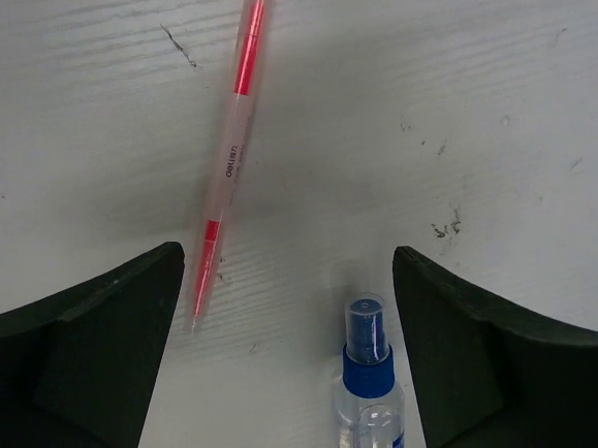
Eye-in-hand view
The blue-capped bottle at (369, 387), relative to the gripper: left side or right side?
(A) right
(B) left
A
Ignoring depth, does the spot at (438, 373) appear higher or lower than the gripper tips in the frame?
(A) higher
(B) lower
B
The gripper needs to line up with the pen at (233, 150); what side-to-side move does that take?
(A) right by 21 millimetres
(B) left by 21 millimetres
B
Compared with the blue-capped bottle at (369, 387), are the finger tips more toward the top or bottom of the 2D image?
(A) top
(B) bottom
A
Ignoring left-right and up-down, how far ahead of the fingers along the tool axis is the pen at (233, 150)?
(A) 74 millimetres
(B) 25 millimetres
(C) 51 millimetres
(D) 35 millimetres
D
